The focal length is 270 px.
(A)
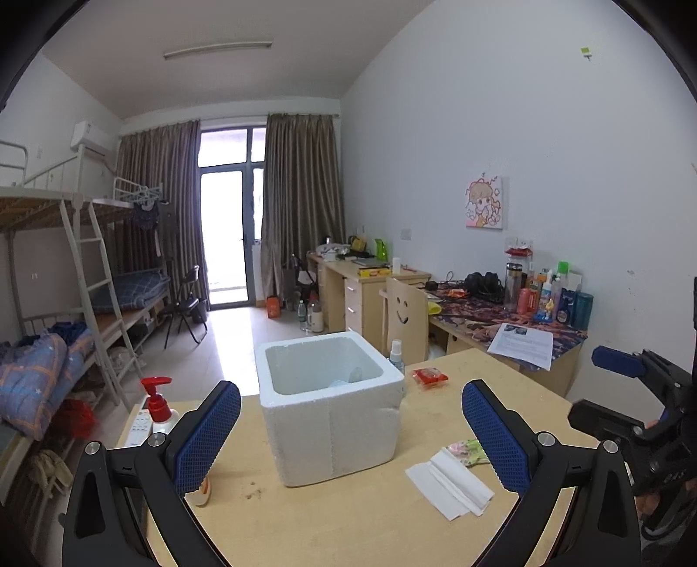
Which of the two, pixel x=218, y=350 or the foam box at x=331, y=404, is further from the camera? Pixel x=218, y=350.
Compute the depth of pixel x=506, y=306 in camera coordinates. Roughly 1.08 meters.
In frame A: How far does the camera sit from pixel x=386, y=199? Roughly 2.43 meters.
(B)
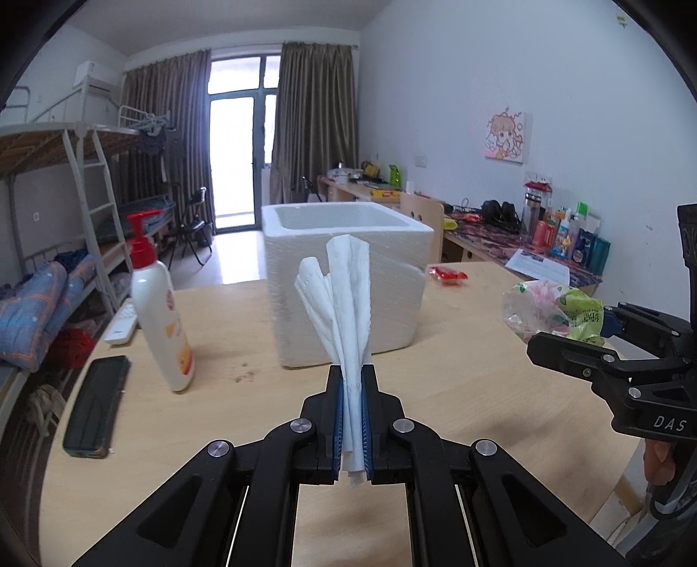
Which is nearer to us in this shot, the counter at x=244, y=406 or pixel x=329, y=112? The counter at x=244, y=406.
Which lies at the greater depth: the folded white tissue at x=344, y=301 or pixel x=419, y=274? Pixel x=419, y=274.
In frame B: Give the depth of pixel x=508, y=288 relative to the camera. Roughly 0.54 meters.
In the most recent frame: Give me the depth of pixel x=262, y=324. Roughly 0.38 meters.
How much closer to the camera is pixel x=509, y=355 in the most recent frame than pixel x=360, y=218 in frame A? 2.73 meters.
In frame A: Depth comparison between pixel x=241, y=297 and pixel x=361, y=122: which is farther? Pixel x=241, y=297.
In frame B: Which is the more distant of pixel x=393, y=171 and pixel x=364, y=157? Pixel x=364, y=157.
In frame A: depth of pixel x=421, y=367 Roughly 0.65 meters.
